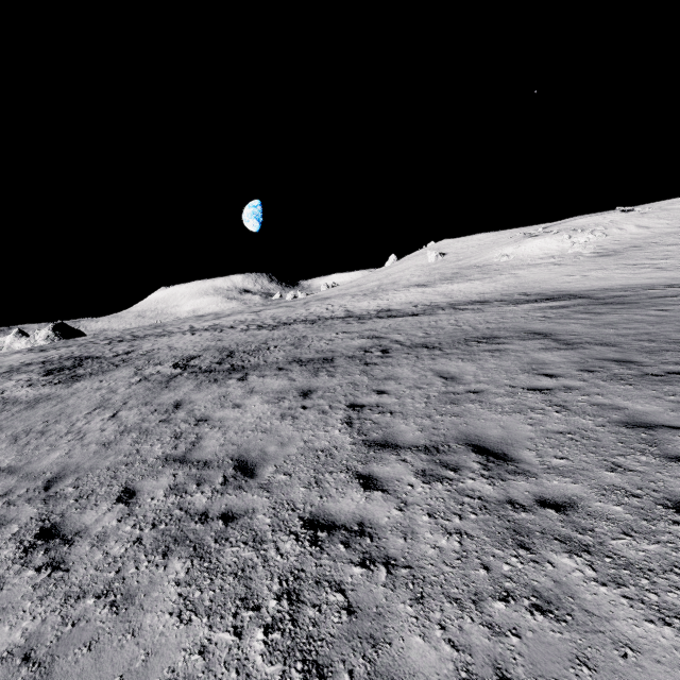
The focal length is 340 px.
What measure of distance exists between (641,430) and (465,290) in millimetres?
31213

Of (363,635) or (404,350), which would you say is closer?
(363,635)

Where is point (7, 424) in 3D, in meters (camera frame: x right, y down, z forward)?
(-11.40, 2.90, 11.67)

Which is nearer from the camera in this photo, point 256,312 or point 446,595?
point 446,595

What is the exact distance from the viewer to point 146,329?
72.6 metres

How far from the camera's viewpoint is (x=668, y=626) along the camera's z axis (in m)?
2.54

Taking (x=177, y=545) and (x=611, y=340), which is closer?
(x=177, y=545)

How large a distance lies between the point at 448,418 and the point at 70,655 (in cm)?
604

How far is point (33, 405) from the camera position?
1413 cm

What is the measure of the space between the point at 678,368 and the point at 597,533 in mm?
6437

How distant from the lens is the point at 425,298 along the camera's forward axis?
35.2m

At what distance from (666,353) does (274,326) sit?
93.6 ft

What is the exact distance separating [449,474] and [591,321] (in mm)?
12382

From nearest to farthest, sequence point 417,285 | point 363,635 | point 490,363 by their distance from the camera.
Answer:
point 363,635 < point 490,363 < point 417,285

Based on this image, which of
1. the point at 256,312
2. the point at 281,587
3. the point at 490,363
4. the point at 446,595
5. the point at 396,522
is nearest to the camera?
the point at 446,595

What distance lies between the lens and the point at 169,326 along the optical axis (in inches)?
2753

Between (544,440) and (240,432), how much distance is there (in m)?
5.96

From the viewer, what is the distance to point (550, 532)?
141 inches

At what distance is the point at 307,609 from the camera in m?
3.14

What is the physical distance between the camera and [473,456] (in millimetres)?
5254

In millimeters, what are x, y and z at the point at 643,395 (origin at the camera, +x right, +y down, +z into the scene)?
(5726, 1053, 6418)

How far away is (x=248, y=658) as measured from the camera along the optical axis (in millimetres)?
2795

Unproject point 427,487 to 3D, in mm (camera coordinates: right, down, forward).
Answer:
(1204, 2022, 4672)
